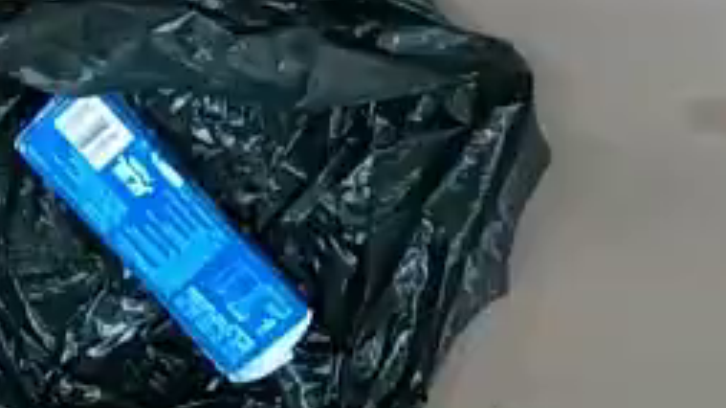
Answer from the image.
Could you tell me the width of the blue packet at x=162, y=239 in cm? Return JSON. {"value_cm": 5.9}
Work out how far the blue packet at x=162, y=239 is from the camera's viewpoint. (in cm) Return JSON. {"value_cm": 58.3}
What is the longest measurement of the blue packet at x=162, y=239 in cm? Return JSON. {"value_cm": 19.0}
